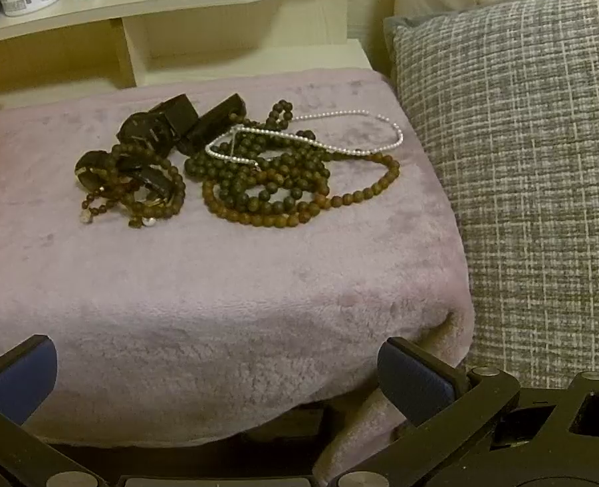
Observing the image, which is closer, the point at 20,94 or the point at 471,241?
the point at 471,241

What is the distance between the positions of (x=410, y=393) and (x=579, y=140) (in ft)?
0.79

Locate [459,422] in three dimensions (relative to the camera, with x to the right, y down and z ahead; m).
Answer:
(0.027, 0.029, 0.074)

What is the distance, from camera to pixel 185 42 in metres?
0.50

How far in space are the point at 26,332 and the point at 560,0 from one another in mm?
443

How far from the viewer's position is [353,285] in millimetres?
290

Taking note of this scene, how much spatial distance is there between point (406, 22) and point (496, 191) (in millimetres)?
225

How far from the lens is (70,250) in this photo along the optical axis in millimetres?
306

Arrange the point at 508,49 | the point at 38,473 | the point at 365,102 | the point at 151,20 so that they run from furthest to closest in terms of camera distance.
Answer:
the point at 151,20, the point at 365,102, the point at 508,49, the point at 38,473

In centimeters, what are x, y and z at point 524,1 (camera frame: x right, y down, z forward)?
(19.0, -18.8, 34.1)

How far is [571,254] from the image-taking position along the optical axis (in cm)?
27.0

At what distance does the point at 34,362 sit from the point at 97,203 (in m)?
0.26

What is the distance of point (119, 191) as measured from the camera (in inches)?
13.08

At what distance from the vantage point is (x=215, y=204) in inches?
12.91

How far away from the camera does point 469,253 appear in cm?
32.6

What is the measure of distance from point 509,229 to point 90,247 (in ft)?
0.90

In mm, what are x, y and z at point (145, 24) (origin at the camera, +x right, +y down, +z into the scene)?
(-155, -231, 473)

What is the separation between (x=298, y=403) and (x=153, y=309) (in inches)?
5.06

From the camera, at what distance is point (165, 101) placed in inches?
15.34

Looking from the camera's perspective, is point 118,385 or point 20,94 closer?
point 118,385

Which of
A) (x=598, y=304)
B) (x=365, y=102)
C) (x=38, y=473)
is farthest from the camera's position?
(x=365, y=102)

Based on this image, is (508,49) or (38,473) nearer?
(38,473)

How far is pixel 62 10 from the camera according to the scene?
38.5 cm
